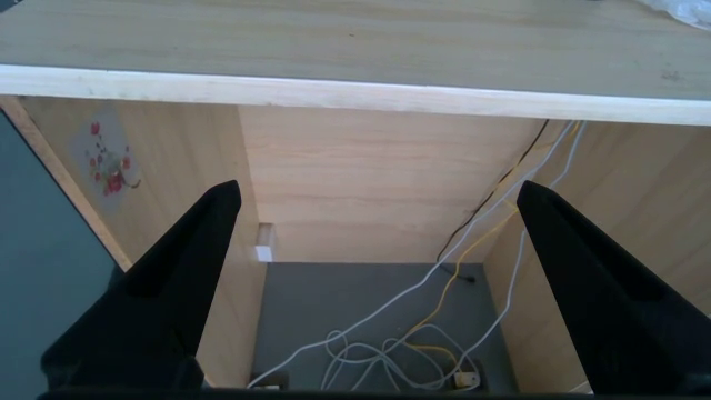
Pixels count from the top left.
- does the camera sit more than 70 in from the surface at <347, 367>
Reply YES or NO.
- NO
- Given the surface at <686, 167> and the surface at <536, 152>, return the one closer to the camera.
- The surface at <686, 167>
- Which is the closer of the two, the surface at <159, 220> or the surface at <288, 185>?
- The surface at <159, 220>
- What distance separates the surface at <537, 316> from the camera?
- About 38 in
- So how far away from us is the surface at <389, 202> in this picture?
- About 41 in
